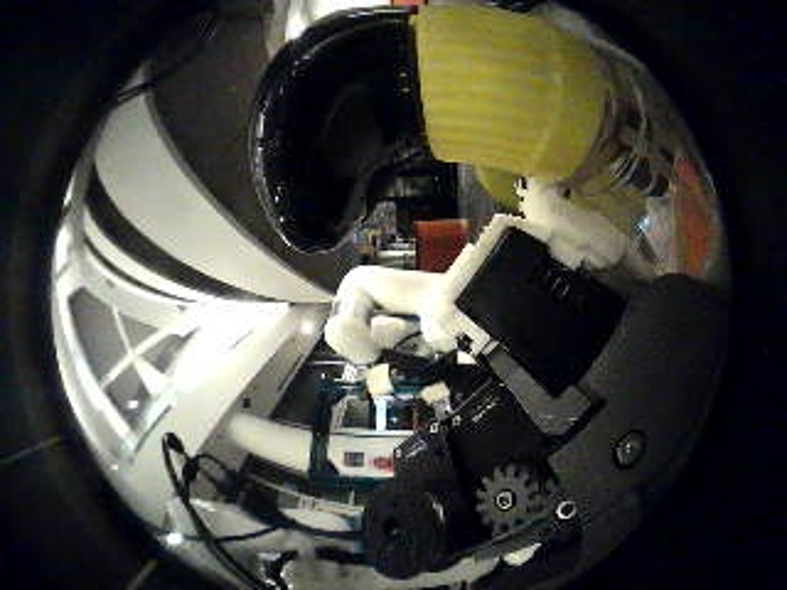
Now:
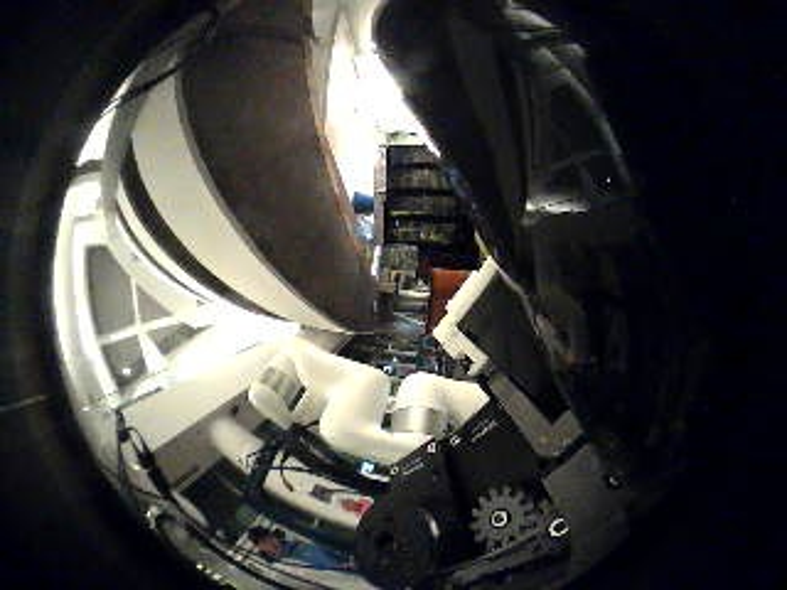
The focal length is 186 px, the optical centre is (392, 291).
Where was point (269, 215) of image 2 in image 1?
[245, 189]
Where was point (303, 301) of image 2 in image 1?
[292, 274]
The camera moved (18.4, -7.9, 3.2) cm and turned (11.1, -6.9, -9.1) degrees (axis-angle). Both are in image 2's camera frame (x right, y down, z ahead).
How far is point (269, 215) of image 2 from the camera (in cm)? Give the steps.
Same point in image 1: (245, 189)
Lens distortion: too large to triangulate
Depth by eye: about 147.2 cm
